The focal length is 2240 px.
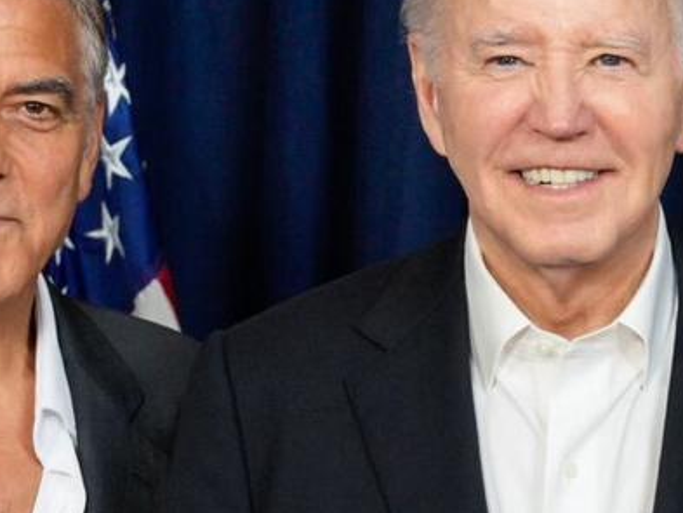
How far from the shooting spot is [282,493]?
240 centimetres

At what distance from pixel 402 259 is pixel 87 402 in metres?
0.47

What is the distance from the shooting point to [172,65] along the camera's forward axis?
3.75 meters

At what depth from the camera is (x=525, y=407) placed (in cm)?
244

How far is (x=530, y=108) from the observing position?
93.0 inches

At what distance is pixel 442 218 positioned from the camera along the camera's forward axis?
366cm

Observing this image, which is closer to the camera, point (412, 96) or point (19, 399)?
point (19, 399)

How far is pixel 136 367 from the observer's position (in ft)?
9.52

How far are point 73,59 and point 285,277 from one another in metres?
1.08

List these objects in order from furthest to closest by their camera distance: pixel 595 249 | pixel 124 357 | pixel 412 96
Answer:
pixel 412 96 → pixel 124 357 → pixel 595 249

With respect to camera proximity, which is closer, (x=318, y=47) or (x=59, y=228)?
(x=59, y=228)

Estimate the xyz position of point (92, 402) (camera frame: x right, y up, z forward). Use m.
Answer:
(-0.31, -0.18, 2.79)

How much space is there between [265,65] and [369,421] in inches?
56.1

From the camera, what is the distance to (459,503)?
2.35 meters

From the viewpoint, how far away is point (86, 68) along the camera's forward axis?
2760mm

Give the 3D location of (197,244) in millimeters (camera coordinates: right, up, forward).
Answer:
(-244, 20, 3785)

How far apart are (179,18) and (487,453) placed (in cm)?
150

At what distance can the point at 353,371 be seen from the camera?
97.0 inches

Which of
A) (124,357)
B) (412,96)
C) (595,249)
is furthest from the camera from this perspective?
(412,96)

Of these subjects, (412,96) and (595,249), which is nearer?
(595,249)

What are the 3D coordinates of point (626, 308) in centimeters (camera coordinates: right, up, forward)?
(31, -6, 244)

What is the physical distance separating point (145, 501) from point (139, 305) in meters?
0.78

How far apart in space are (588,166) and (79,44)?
0.73 m
